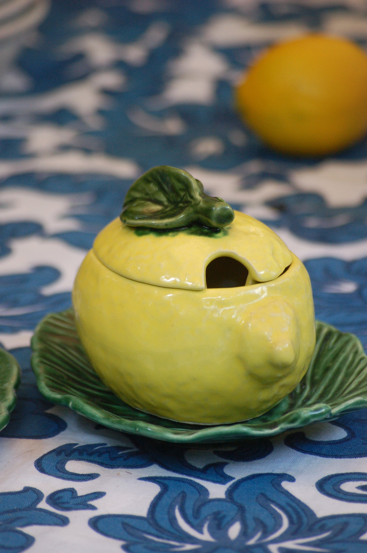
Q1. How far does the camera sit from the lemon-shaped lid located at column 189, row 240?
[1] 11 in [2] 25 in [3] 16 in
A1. [3]

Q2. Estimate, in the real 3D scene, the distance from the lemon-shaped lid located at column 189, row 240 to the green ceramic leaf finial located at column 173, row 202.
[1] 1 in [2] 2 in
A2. [1]

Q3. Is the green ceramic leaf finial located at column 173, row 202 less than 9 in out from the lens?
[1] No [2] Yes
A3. [1]

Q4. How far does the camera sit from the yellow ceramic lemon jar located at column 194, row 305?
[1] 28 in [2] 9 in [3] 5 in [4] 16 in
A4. [4]

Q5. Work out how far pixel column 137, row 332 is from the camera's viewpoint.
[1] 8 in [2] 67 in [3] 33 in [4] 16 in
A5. [4]

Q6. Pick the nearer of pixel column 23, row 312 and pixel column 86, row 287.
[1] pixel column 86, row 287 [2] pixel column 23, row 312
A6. [1]

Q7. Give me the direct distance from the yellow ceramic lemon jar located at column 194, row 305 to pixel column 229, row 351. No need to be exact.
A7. 1 in

